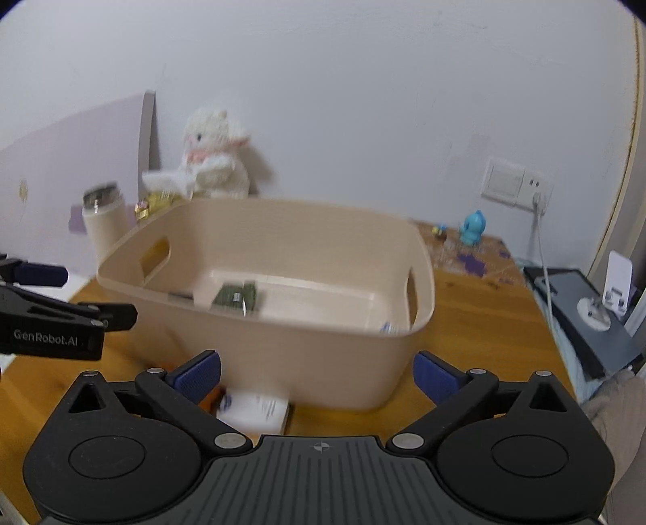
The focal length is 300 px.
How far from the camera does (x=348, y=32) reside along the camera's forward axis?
424 mm

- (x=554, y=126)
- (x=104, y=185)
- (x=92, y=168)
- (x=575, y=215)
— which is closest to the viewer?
(x=104, y=185)

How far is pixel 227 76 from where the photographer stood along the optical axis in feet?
1.67

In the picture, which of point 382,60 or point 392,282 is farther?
point 382,60

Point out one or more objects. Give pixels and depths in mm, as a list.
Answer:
- white printed box (255,410): 237 mm

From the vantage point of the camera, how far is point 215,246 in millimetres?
389

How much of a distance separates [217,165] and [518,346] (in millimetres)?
576

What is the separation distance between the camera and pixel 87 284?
37.8 cm

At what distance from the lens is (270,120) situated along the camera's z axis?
1.831 ft

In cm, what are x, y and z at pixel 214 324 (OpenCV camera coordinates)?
(-7.3, 2.7, 19.1)

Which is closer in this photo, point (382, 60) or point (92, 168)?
point (382, 60)

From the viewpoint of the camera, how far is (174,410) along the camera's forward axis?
0.216 feet

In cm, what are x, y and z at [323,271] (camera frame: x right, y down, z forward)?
(0.0, -1.6, 38.6)

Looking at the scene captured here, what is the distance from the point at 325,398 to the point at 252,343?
0.08m

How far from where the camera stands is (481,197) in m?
0.56

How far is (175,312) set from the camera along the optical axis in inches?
7.53

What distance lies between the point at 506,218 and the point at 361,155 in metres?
0.35

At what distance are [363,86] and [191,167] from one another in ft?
1.21
